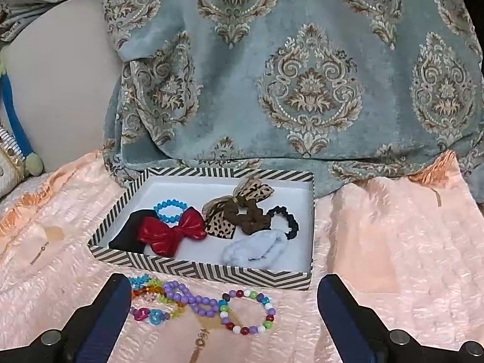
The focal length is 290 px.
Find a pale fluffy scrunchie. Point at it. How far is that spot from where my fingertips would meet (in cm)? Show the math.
Where the fingertips would meet: pixel (222, 282), depth ≈ 12.9 cm
Pale fluffy scrunchie: pixel (257, 251), depth ≈ 35.6 cm
Ahead = object depth − fingertip depth = 35.6 − 12.9 = 22.7 cm
Right of the fingertips ≈ 4.6 cm
Down from the fingertips ≈ 2.4 cm
Total distance = √(ahead² + right² + down²) = √(22.7² + 4.6² + 2.4²) = 23.3 cm
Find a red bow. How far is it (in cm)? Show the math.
Position in the image: (164, 239)
Edge pixels: (139, 240), (204, 227)
Apparent size = √((204 − 139)² + (240 − 227)²) = 66 px
Physical size ≈ 10.5 cm
Depth = focal length × physical size ÷ apparent size = 290 × 10.5 ÷ 66 = 46.1 cm
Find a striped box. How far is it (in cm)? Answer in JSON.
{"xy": [270, 279], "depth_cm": 34.2}
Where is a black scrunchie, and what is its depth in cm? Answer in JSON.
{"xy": [291, 235], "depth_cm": 41.5}
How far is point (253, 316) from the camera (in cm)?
32.2
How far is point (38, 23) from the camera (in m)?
0.633
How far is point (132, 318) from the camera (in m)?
0.337
